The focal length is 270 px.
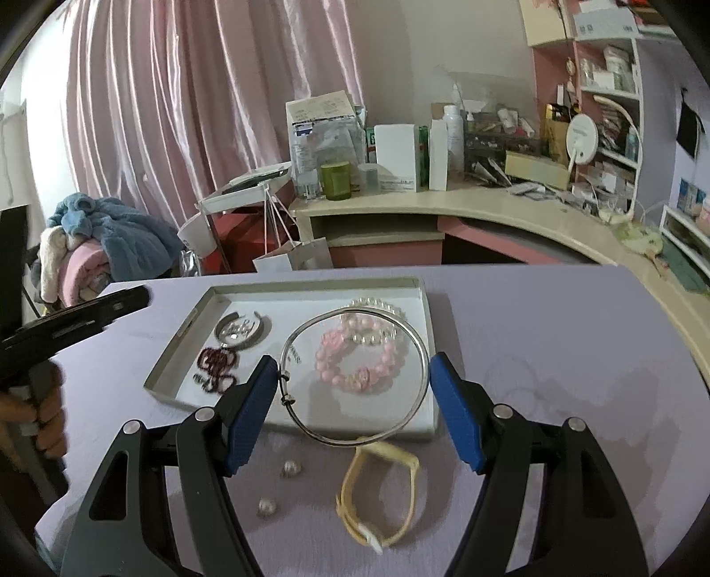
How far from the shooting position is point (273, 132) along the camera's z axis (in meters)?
0.856

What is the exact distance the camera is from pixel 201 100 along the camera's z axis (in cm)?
73.4

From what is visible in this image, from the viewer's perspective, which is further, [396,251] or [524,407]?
[396,251]

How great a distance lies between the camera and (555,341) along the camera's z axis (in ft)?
0.790

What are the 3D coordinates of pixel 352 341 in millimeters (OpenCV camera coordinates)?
(-2, 56, 285)

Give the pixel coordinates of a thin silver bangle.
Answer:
(328, 439)

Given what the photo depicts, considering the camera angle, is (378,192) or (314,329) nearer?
(314,329)

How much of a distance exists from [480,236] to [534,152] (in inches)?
20.20

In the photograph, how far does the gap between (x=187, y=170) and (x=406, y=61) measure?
93.3 centimetres

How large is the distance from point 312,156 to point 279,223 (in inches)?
7.82

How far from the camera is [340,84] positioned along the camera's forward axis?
0.789 metres

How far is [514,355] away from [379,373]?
14.0cm

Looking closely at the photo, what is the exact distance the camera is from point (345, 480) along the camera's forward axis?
0.153m

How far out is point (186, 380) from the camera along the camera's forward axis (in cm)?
26.0

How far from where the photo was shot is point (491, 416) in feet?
0.224

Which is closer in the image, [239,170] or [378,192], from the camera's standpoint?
[378,192]

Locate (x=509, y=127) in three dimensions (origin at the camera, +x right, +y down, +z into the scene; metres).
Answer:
(0.541, -0.563, 0.720)

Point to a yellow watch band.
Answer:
[377, 488]

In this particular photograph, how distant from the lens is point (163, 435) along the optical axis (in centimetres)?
6.2
